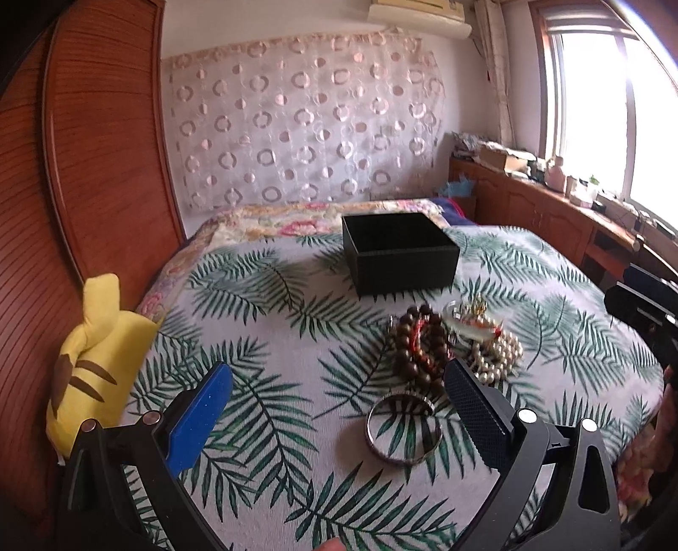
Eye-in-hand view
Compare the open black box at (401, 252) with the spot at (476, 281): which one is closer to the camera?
The open black box at (401, 252)
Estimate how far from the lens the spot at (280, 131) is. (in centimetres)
176.7 cm
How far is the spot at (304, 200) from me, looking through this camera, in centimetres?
213.7 cm
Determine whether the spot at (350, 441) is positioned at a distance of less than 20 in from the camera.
Yes
